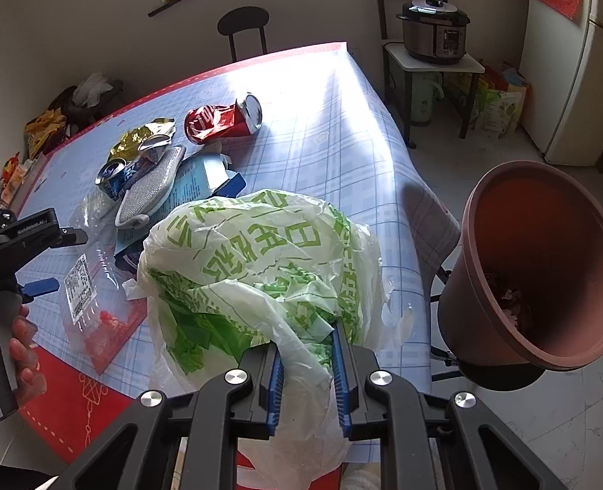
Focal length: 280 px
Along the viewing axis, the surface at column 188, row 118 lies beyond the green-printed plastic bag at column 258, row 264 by twenty-two centimetres.
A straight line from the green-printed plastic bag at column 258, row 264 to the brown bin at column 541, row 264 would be forty-six centimetres long.
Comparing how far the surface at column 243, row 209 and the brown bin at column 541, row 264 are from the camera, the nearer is the surface at column 243, row 209.
